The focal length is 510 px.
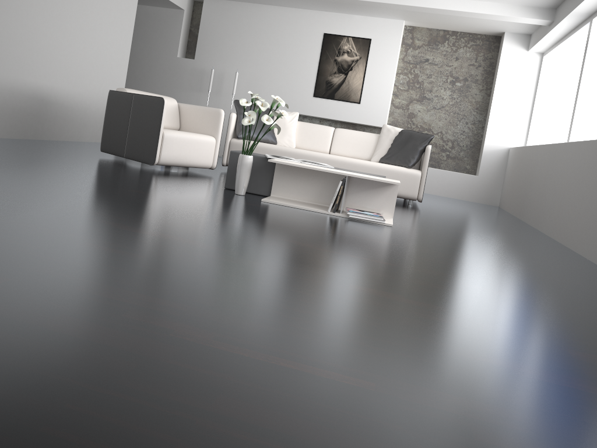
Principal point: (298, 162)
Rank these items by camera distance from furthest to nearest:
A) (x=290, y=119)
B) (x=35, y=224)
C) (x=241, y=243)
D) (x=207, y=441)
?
(x=290, y=119) > (x=241, y=243) > (x=35, y=224) > (x=207, y=441)

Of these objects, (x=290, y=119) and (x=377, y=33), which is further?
(x=377, y=33)

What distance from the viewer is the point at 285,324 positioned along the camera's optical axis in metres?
1.41

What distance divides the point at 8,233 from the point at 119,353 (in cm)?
102

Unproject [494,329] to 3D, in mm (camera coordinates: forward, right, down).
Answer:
(1680, 640, 548)

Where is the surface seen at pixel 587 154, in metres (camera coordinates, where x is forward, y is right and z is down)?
(4.06, 2.28, -0.06)

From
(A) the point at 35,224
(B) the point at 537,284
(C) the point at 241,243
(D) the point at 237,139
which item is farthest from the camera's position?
(D) the point at 237,139

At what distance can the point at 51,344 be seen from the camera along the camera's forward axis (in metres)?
1.08

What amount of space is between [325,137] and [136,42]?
14.2 feet

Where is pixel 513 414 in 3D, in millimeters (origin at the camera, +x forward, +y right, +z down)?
(1113, 466, 547)

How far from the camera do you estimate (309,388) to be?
1077mm

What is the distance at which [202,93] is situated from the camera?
8433 mm

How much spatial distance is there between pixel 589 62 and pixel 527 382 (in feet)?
16.1

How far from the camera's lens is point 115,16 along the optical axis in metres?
6.70

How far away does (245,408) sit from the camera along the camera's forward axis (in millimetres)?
958

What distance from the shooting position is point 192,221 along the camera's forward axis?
103 inches

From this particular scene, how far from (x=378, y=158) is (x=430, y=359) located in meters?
4.63

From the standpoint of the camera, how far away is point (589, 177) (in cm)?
393

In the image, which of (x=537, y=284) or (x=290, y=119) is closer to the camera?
(x=537, y=284)

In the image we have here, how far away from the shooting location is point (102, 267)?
164cm

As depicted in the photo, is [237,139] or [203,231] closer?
[203,231]

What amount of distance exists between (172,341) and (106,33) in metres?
6.15

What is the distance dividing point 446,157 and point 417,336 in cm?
669
